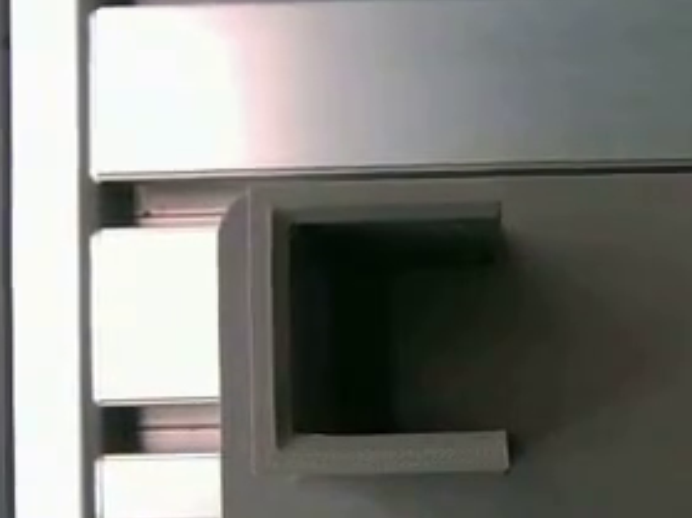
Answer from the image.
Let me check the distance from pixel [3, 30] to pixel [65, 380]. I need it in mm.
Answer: 65 millimeters.
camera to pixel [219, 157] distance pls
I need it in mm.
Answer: 181 millimeters.
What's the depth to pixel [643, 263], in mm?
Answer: 162 millimeters.
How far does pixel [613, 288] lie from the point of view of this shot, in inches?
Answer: 6.4 inches.
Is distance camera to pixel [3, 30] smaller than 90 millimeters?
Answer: No.
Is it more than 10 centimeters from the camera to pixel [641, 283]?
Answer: Yes.
